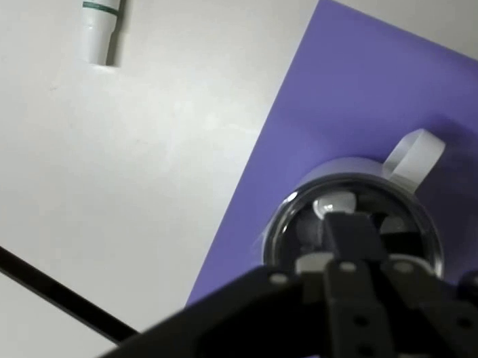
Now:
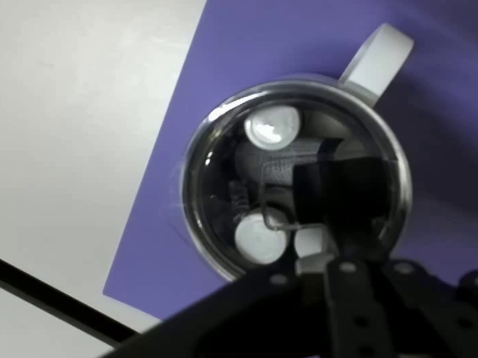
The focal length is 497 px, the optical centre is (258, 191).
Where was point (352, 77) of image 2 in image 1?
[397, 171]
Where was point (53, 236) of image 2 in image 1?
[134, 283]
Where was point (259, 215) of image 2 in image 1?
hidden
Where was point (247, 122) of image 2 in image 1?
[314, 203]
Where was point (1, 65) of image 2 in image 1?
[105, 141]
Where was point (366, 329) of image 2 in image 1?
on the gripper
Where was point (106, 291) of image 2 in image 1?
hidden
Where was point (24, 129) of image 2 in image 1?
[119, 193]
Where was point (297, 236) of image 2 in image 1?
hidden
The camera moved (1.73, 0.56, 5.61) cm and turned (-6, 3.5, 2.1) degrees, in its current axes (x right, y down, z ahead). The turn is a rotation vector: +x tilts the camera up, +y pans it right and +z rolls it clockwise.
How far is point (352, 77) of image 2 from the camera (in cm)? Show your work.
Same point in image 1: (397, 171)
Lens distortion: small
Corrected for the turn = (397, 171) rotated by (6, -3.5, -2.1) degrees = (364, 115)
Shift in y = 115 − 77 = 38 px
Pixels from centre = 115 − 191 = -76 px
Depth = (focal length × move down − pixels from centre × move ahead) / shift = (497 × 0.56 − (-76) × 5.61) / 38 = (278.32 − (-426.36)) / 38 = 704.68 / 38 = 18.5 cm
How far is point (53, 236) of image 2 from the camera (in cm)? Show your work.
Same point in image 1: (134, 283)
Lens distortion: small
Corrected for the turn = (134, 283) rotated by (6, -3.5, -2.1) degrees = (106, 236)
Shift in x = 106 − 53 = 53 px
Pixels from centre = 106 − 258 = -152 px
Depth = (focal length × move right − pixels from centre × move ahead) / shift = (497 × 1.73 − (-152) × 5.61) / 53 = (859.81 − (-852.72)) / 53 = 1712.53 / 53 = 32.3 cm
